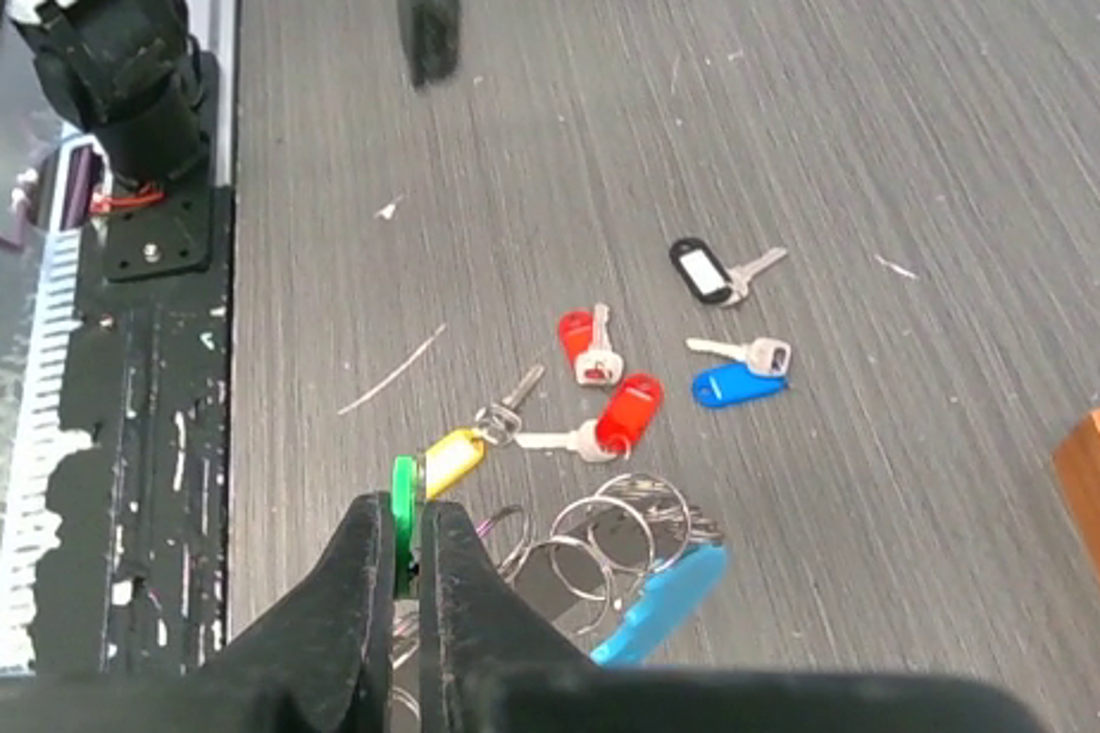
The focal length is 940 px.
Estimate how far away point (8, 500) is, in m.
0.525
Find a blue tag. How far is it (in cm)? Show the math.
Position in the image: (729, 384)
Opposite edges: (694, 393), (766, 376)
Span in the image = sqrt((766 - 694)^2 + (393 - 376)^2) = 74 px
True span ≈ 3.7 cm
Distance = focal length * true span / span in the image = 940 * 3.7 / 74 = 47.0 cm
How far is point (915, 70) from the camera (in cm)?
56.7
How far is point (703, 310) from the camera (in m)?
0.510
